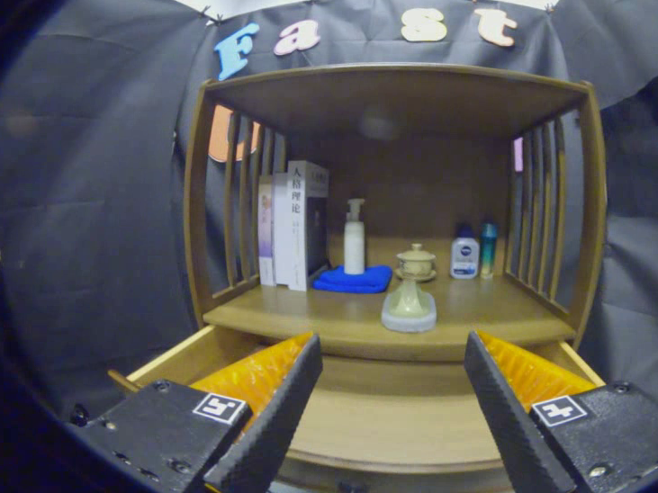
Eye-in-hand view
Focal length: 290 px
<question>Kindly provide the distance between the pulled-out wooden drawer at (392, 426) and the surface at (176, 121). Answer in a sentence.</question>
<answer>Measured in 3D, the distance from the pulled-out wooden drawer at (392, 426) to the surface at (176, 121) is 144.5 centimetres.</answer>
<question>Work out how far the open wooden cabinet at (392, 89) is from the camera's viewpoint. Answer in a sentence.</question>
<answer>In this image, the depth of the open wooden cabinet at (392, 89) is roughly 35.2 centimetres.</answer>
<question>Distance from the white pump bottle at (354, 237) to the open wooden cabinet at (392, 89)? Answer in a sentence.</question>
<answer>In the real scene, the open wooden cabinet at (392, 89) and the white pump bottle at (354, 237) are separated by 37.2 centimetres, point to point.</answer>
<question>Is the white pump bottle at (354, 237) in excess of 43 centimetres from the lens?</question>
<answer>yes</answer>
